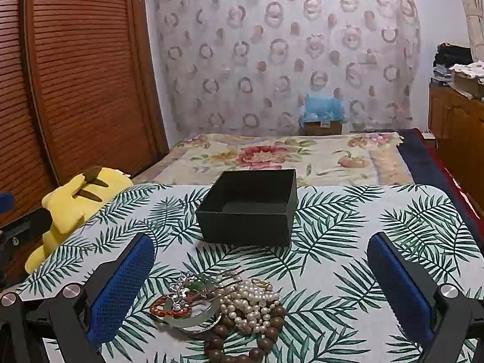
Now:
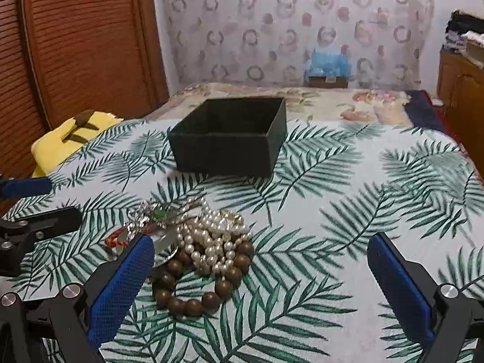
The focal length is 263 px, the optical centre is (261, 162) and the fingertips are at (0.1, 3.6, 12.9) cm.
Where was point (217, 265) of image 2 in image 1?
[257, 327]
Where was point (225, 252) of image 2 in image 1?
[262, 315]
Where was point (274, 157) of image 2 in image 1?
[290, 228]
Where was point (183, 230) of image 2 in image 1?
[225, 300]
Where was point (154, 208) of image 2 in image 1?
[193, 280]
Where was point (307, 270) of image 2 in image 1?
[328, 323]
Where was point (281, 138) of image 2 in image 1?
[294, 207]
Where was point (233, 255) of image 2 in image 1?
[269, 317]
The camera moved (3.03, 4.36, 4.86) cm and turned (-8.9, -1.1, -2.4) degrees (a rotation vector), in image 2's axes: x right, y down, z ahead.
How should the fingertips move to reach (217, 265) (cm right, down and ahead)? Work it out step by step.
Match in image 1: (257, 327)
Lens distortion: noticeable, but triangulation still works here
With the camera's turn undone = (257, 327) rotated by (8.9, 1.1, 2.4) degrees = (257, 275)
Disparity in x = 257 - 217 = 40 px
Pixels from centre = 257 - 261 = -4 px
Depth = (focal length * move right - pixels from centre * move ahead) / disparity = (263 * 3.03 - (-4) * 4.86) / 40 = (796.89 - (-19.44)) / 40 = 816.33 / 40 = 20.4 cm
Right of the camera ≈ -3.7 cm
Down from the camera ≈ 8.6 cm
From the fingertips = (right, down, depth) - fingertips = (-3.7, 8.6, 20.4) - (0.1, 3.6, 12.9) = (-3.8, 5.0, 7.5) cm
Would closing now pinch that exact spot? no
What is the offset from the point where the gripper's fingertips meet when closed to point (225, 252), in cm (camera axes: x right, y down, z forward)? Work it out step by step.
Match in image 1: (262, 315)
Lens distortion: noticeable, but triangulation still works here
With the camera's turn undone = (262, 315) rotated by (8.9, 1.1, 2.4) degrees = (262, 265)
Disparity in x = 262 - 225 = 37 px
Pixels from centre = 262 - 261 = 1 px
Depth = (focal length * move right - pixels from centre * move ahead) / disparity = (263 * 3.03 - 1 * 4.86) / 37 = (796.89 - 4.86) / 37 = 792.03 / 37 = 21.4 cm
Right of the camera ≈ -3.1 cm
Down from the camera ≈ 7.7 cm
From the fingertips = (right, down, depth) - fingertips = (-3.1, 7.7, 21.4) - (0.1, 3.6, 12.9) = (-3.2, 4.1, 8.5) cm
Would closing now pinch that exact spot? no
